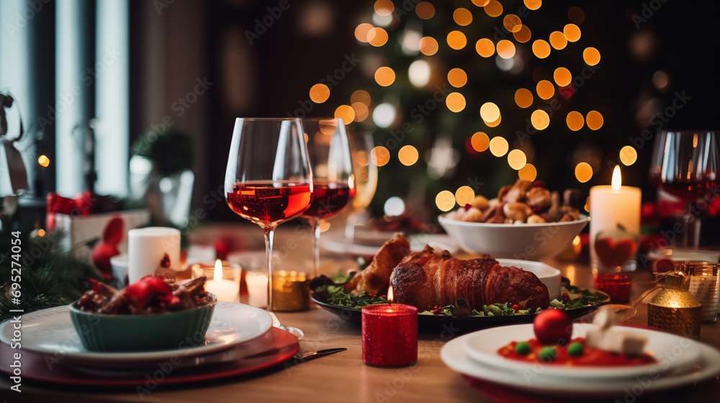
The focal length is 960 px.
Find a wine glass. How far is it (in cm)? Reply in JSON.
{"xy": [268, 178], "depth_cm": 106.6}
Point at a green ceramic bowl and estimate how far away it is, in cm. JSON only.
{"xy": [142, 328], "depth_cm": 89.2}
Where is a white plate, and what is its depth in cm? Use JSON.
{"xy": [655, 347], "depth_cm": 88.3}
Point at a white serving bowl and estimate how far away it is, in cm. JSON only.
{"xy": [514, 237], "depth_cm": 125.8}
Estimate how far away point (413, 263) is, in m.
1.086
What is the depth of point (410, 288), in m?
1.075
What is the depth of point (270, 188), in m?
1.069
